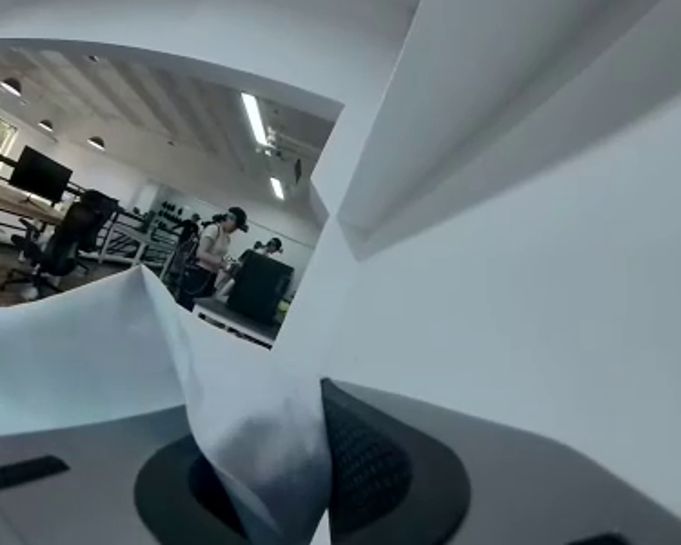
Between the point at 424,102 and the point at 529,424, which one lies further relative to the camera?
the point at 424,102

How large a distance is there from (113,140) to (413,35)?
6.879m

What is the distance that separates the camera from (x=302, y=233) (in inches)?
196.73

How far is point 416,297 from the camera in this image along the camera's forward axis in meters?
0.431

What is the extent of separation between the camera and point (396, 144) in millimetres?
521

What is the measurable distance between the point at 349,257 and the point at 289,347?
18.61 inches

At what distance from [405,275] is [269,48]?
1648 millimetres

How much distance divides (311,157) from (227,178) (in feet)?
7.048

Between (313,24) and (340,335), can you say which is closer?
(340,335)

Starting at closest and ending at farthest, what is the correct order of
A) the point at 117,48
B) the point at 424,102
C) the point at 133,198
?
the point at 424,102 → the point at 117,48 → the point at 133,198

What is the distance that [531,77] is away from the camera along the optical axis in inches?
10.22

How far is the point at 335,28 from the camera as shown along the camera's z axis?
1355mm

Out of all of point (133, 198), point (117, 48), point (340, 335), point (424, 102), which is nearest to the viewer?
point (424, 102)

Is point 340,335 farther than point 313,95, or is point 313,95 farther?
point 313,95

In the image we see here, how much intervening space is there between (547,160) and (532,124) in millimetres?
70

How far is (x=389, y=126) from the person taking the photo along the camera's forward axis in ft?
1.540

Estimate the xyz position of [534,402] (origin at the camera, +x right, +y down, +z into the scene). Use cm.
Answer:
(12.8, 8.6, 15.6)

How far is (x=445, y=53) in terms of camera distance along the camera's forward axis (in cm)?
27.8

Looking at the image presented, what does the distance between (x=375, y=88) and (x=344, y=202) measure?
89.7 centimetres

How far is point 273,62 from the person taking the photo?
1310mm

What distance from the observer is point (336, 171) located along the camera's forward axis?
123.2 centimetres

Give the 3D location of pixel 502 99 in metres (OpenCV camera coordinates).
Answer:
(0.230, -0.235, 0.314)

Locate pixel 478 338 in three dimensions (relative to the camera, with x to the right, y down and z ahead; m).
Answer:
(0.129, 0.063, 0.244)
